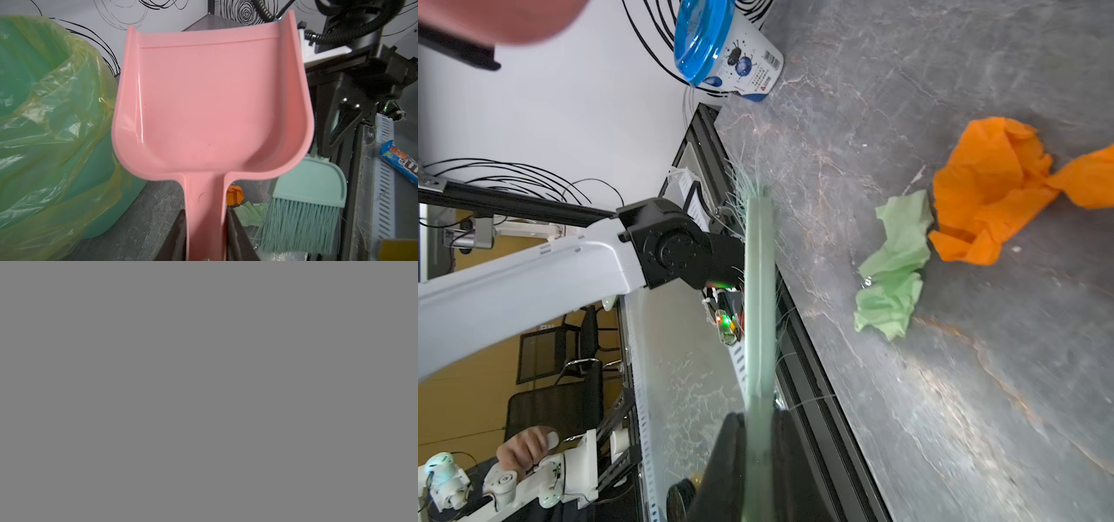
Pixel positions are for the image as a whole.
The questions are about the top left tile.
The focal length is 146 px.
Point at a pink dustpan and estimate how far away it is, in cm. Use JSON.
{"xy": [212, 94], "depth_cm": 12.7}
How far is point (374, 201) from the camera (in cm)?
31.5
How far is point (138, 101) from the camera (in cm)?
12.7
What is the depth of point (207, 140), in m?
0.123
